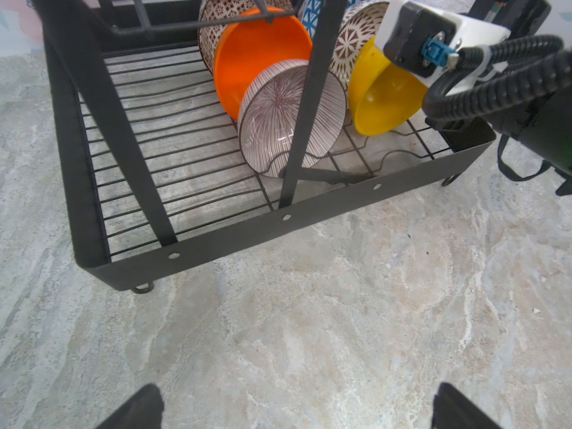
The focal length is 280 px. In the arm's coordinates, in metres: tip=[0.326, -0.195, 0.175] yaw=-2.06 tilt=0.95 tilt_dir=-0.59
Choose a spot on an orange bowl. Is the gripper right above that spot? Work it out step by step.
Orange bowl: pixel (256, 44)
Spot straight below the gripper: (271, 395)
Gap right in the picture: about -0.031 m
Gap up in the picture: about 0.304 m
Picture right, in the arm's axes = (cos(yaw), sin(yaw)) = (cos(-2.06), sin(-2.06)) = (-0.470, -0.883)
Picture up, in the arm's axes = (-sin(yaw), cos(yaw)) = (0.883, -0.470)
Move = gap right * picture right + gap up * picture up = -0.031 * (-0.470, -0.883) + 0.304 * (0.883, -0.470) = (0.283, -0.116) m
Target = tip + move = (0.326, -0.195) + (0.283, -0.116) = (0.609, -0.311) m
Length of the move = sqrt(0.283^2 + (-0.116)^2) = 0.306 m
Lined up (within 0.02 m)? 0.306 >= 0.02, so no
